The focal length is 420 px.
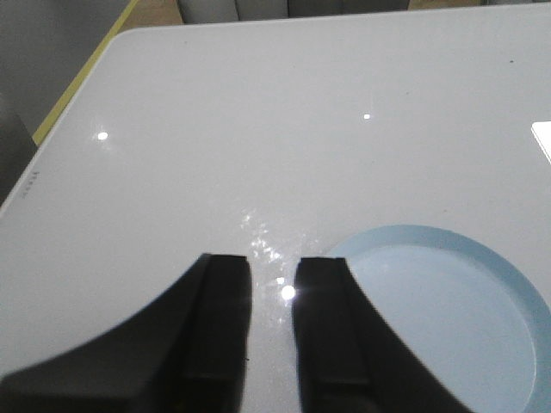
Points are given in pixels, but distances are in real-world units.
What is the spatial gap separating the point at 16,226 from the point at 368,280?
371mm

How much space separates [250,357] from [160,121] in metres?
0.35

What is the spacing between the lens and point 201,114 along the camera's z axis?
1.869ft

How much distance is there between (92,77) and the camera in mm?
671

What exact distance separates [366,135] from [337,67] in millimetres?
161

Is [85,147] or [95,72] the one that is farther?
[95,72]

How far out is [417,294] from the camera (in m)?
0.35

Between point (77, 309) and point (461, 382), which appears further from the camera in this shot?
point (77, 309)

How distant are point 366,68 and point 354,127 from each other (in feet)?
0.45

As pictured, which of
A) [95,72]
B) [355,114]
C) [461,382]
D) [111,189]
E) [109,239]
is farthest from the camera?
[95,72]

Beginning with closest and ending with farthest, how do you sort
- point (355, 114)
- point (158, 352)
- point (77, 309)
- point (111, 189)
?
point (158, 352) → point (77, 309) → point (111, 189) → point (355, 114)

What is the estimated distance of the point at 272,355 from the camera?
33.0 centimetres

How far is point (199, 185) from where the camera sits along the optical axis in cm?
47.3

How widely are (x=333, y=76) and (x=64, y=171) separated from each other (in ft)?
1.24

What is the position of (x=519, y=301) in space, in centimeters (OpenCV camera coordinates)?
(19.6, 9.2, 34.2)

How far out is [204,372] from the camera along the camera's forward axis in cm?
7.3

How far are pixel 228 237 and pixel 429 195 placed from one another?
0.21 m

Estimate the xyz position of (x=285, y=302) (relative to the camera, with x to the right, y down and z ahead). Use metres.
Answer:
(0.008, 0.098, 0.360)

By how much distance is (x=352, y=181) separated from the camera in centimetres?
45.5

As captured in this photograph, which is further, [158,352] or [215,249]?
[215,249]

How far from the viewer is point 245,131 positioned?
0.54 meters

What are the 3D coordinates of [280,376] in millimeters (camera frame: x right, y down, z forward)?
(3, 142, 318)

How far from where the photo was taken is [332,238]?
0.40m
